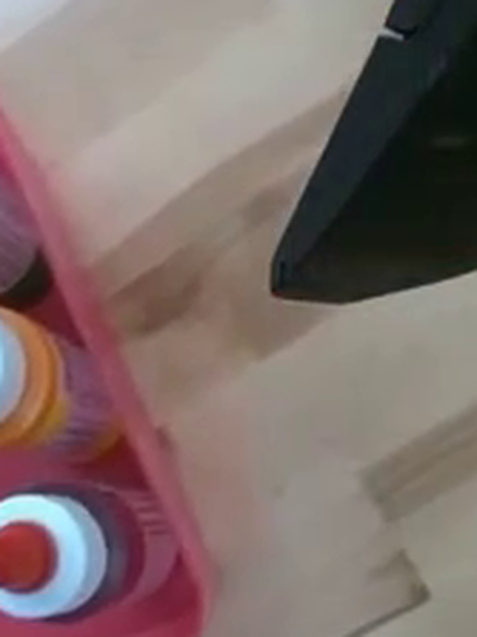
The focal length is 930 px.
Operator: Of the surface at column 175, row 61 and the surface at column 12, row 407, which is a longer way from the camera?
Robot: The surface at column 175, row 61
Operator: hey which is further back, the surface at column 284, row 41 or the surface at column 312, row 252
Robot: The surface at column 284, row 41
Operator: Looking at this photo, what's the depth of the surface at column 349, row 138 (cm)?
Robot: 9.4 cm
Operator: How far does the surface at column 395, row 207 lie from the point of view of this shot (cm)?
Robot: 9.7 cm
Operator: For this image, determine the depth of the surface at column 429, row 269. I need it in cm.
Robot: 11.3 cm
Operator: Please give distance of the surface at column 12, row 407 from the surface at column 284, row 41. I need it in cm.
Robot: 15.4 cm
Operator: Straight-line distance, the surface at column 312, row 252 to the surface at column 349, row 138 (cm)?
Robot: 1.7 cm
